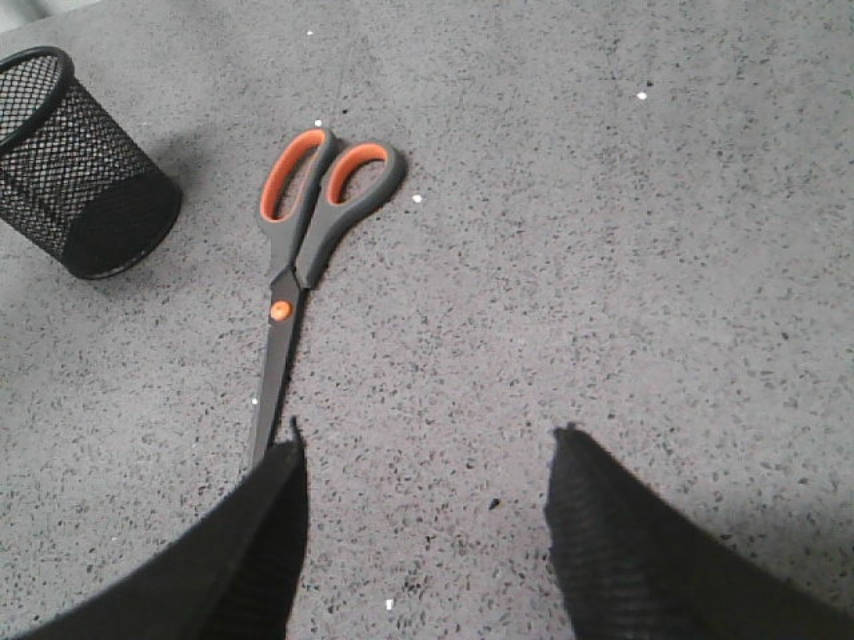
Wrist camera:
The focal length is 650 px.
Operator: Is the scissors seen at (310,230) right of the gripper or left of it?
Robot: left
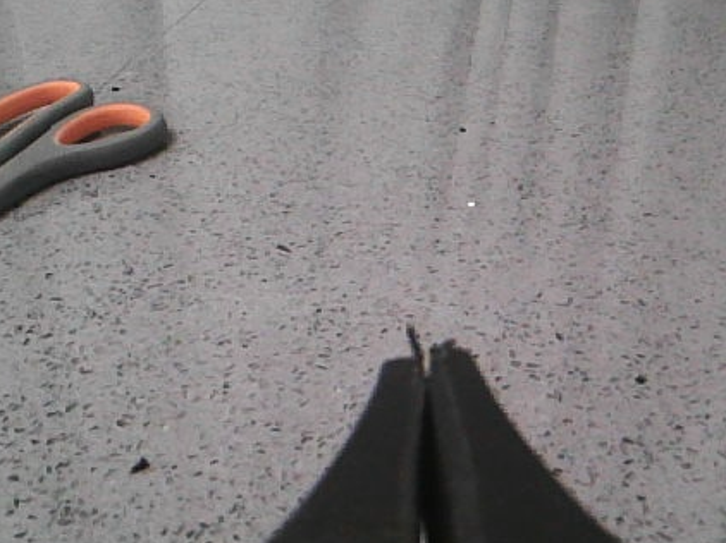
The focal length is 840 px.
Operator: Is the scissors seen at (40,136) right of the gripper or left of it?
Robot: left
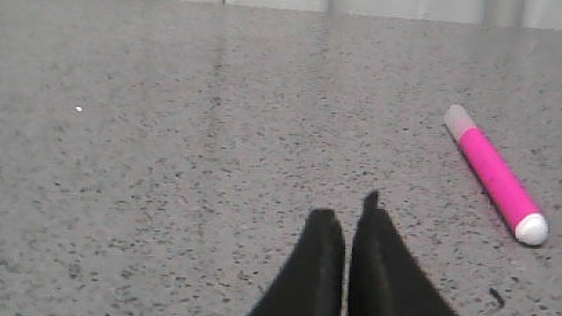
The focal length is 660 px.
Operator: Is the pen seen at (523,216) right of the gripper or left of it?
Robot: right
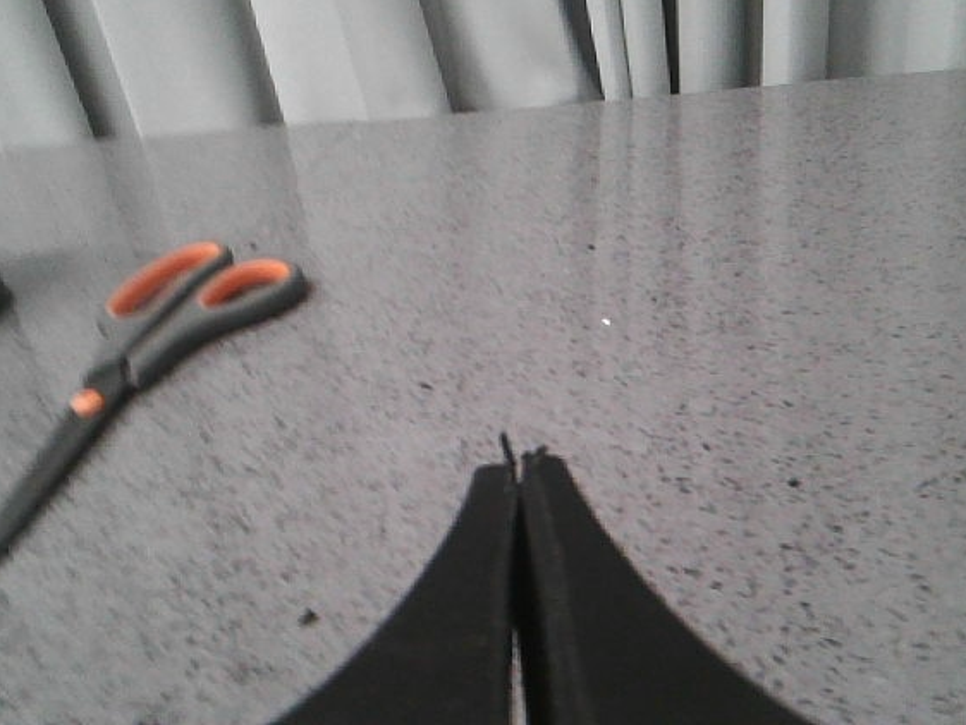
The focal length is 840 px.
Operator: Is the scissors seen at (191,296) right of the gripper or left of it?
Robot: left
